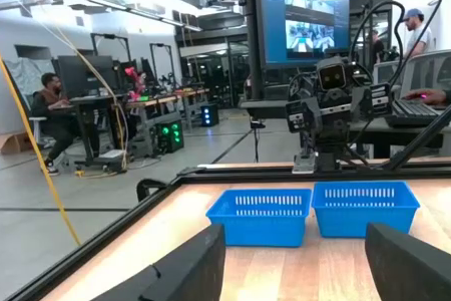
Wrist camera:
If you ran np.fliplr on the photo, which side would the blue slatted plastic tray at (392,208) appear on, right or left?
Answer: left
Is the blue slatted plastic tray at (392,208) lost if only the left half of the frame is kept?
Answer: yes
